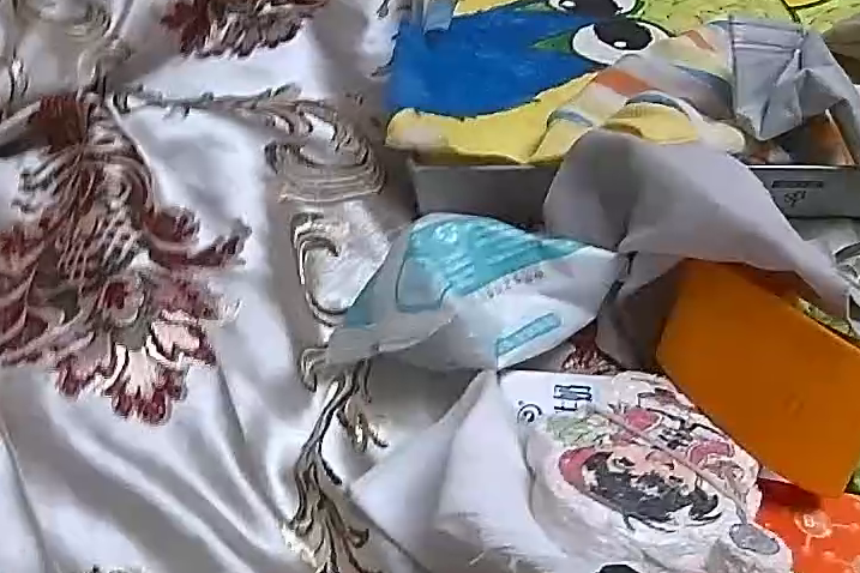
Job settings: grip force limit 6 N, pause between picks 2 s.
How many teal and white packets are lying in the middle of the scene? Just one
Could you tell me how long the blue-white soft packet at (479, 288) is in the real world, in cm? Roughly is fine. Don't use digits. Eight centimetres
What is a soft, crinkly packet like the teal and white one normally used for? Holding and protecting a product
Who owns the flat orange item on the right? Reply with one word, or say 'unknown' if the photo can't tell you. Unknown
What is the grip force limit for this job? 6 N
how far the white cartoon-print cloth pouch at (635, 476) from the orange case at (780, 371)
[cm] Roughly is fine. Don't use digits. Six centimetres
